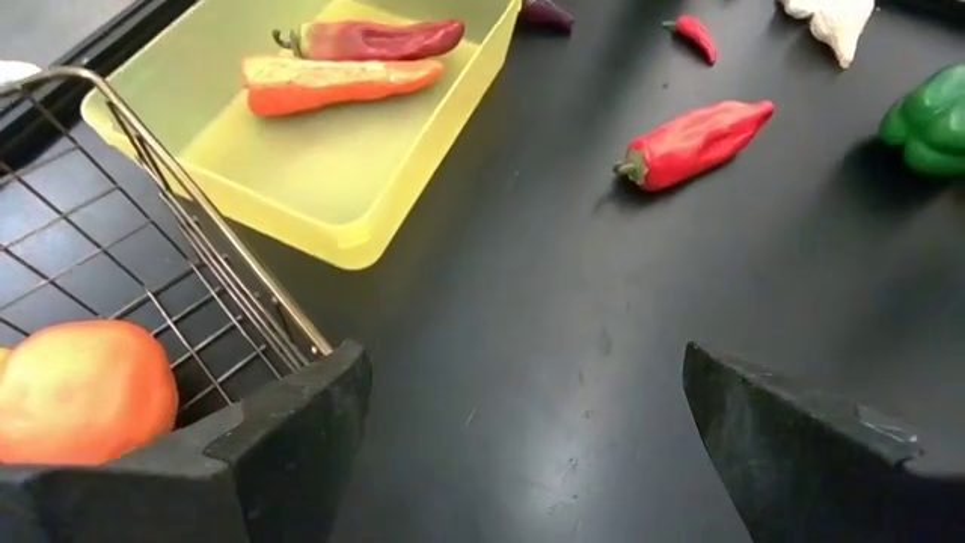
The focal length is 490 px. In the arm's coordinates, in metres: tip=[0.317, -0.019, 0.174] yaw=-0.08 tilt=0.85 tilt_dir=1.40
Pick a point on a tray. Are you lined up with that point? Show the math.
Tray: at (317, 178)
Going straight down, the gripper lands at: (474, 466)
Gap right in the picture ~ -0.113 m
Gap up in the picture ~ 0.189 m
Picture right, in the arm's axes = (cos(yaw), sin(yaw)) = (cos(-0.08), sin(-0.08)) = (0.997, -0.080)
Picture up, in the arm's axes = (-sin(yaw), cos(yaw)) = (0.080, 0.997)
Move = gap right * picture right + gap up * picture up = -0.113 * (0.997, -0.080) + 0.189 * (0.080, 0.997) = (-0.098, 0.197) m
Target = tip + move = (0.317, -0.019) + (-0.098, 0.197) = (0.219, 0.178) m
Distance to move = sqrt((-0.098)**2 + 0.197**2) = 0.220 m
Lined up (within 0.02 m)? 0.220 >= 0.02, so no
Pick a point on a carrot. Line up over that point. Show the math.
Carrot: at (293, 85)
Going straight down, the gripper lands at: (474, 466)
Gap right in the picture ~ -0.133 m
Gap up in the picture ~ 0.246 m
Picture right, in the arm's axes = (cos(yaw), sin(yaw)) = (cos(-0.08), sin(-0.08)) = (0.997, -0.080)
Picture up, in the arm's axes = (-sin(yaw), cos(yaw)) = (0.080, 0.997)
Move = gap right * picture right + gap up * picture up = -0.133 * (0.997, -0.080) + 0.246 * (0.080, 0.997) = (-0.113, 0.256) m
Target = tip + move = (0.317, -0.019) + (-0.113, 0.256) = (0.204, 0.237) m
Distance to move = sqrt((-0.113)**2 + 0.256**2) = 0.280 m
Lined up before the move (within 0.02 m)? 0.280 >= 0.02, so no
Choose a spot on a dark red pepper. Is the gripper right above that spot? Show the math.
Dark red pepper: at (698, 141)
Going straight down, the gripper lands at: (474, 466)
Gap right in the picture ~ 0.154 m
Gap up in the picture ~ 0.213 m
Picture right, in the arm's axes = (cos(yaw), sin(yaw)) = (cos(-0.08), sin(-0.08)) = (0.997, -0.080)
Picture up, in the arm's axes = (-sin(yaw), cos(yaw)) = (0.080, 0.997)
Move = gap right * picture right + gap up * picture up = 0.154 * (0.997, -0.080) + 0.213 * (0.080, 0.997) = (0.171, 0.200) m
Target = tip + move = (0.317, -0.019) + (0.171, 0.200) = (0.488, 0.181) m
Distance to move = sqrt(0.171**2 + 0.200**2) = 0.263 m
Lined up (within 0.02 m)? 0.263 >= 0.02, so no
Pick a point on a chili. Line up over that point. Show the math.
Chili: at (688, 27)
Going straight down, the gripper lands at: (474, 466)
Gap right in the picture ~ 0.186 m
Gap up in the picture ~ 0.363 m
Picture right, in the arm's axes = (cos(yaw), sin(yaw)) = (cos(-0.08), sin(-0.08)) = (0.997, -0.080)
Picture up, in the arm's axes = (-sin(yaw), cos(yaw)) = (0.080, 0.997)
Move = gap right * picture right + gap up * picture up = 0.186 * (0.997, -0.080) + 0.363 * (0.080, 0.997) = (0.214, 0.347) m
Target = tip + move = (0.317, -0.019) + (0.214, 0.347) = (0.531, 0.328) m
Distance to move = sqrt(0.214**2 + 0.347**2) = 0.408 m
Lined up before the move (within 0.02 m)? 0.408 >= 0.02, so no
